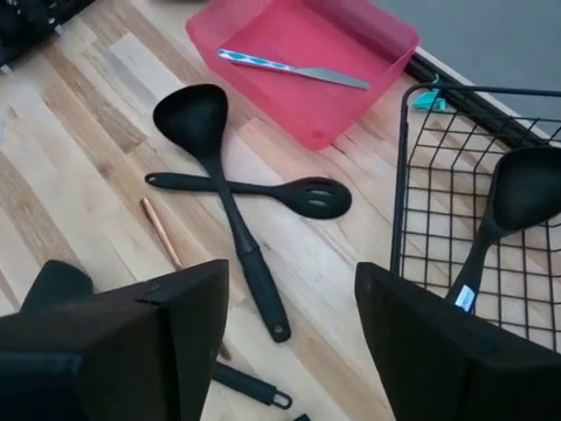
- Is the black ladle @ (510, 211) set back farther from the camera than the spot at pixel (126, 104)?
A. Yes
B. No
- B.
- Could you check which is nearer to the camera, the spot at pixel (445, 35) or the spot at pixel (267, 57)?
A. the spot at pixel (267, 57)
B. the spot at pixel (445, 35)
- A.
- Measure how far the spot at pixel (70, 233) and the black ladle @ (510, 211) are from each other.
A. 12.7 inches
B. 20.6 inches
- B.
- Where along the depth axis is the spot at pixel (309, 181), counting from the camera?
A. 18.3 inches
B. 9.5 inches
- A.
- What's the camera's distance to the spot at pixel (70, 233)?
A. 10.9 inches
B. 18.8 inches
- B.
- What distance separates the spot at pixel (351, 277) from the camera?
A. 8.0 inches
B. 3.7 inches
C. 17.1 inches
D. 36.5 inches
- C.
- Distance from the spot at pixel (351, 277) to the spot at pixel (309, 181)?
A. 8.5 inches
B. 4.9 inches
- B.
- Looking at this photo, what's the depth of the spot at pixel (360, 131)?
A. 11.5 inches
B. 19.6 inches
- B.
